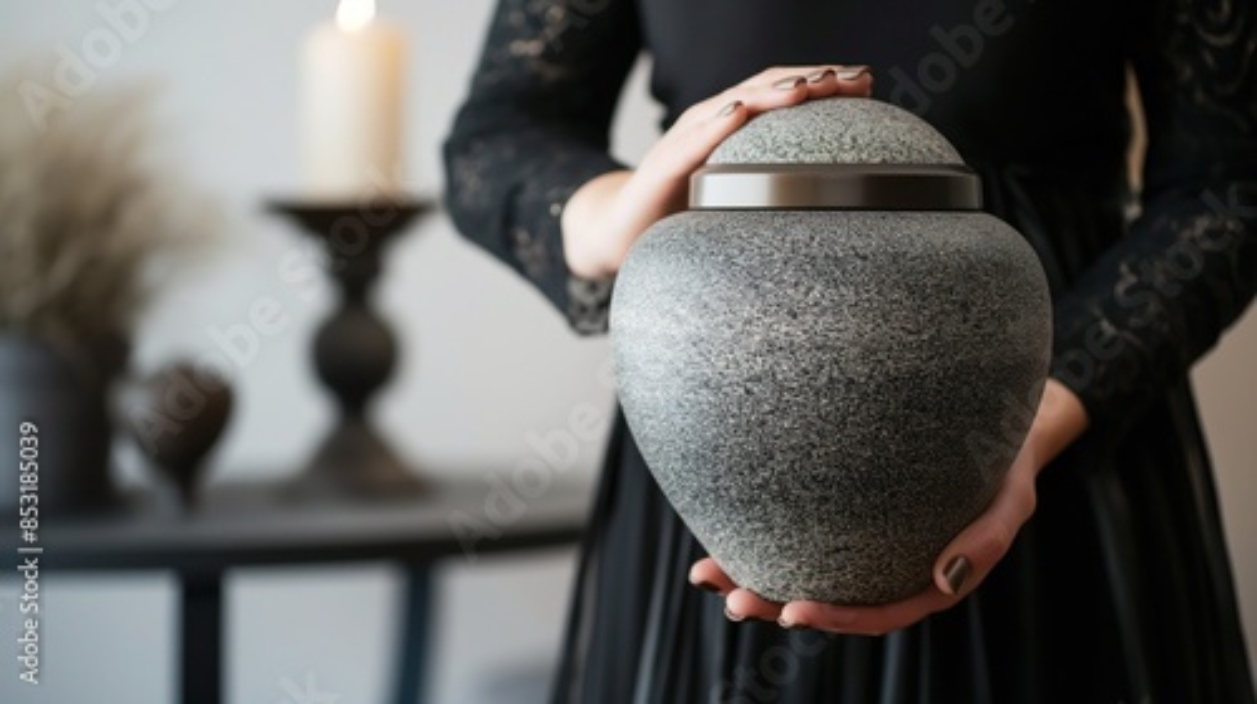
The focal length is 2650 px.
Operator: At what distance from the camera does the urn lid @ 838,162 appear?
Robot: 1.34 meters
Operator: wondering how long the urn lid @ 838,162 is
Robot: 0.14 meters
